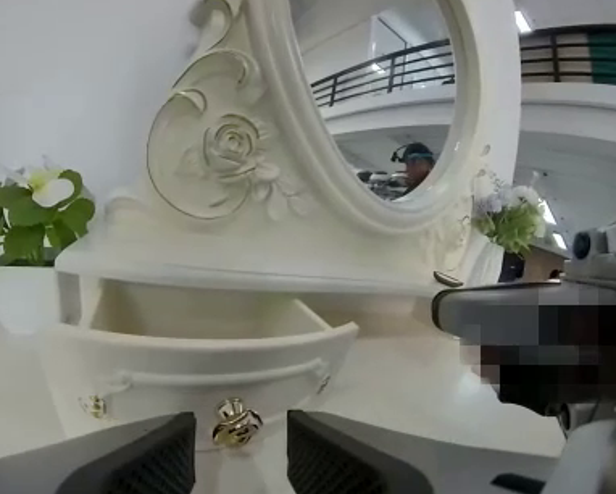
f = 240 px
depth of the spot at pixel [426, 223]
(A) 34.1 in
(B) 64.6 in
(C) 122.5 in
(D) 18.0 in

D

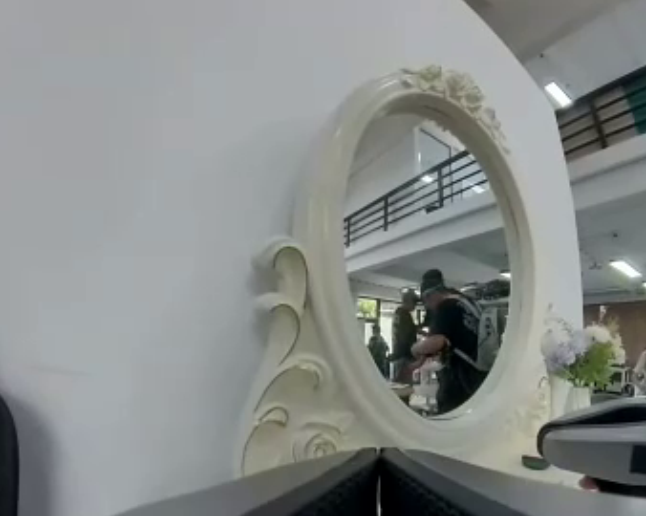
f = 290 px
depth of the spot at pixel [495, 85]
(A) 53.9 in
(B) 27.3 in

B

